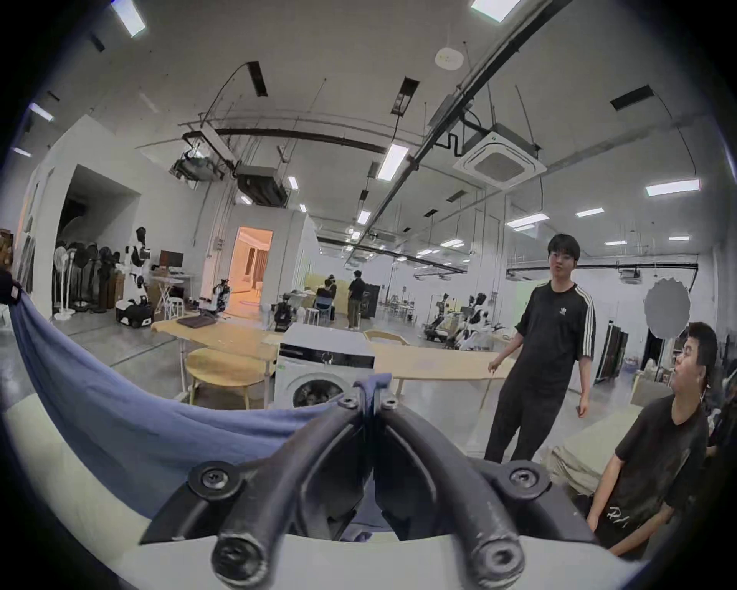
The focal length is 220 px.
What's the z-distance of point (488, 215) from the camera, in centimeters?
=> 597.0 centimeters
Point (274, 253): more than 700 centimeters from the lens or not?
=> no
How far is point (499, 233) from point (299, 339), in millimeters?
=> 6878 millimeters
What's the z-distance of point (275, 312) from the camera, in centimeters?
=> 249.7 centimeters
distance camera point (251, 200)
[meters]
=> 5.645 meters
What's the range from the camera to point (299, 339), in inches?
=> 51.9 inches
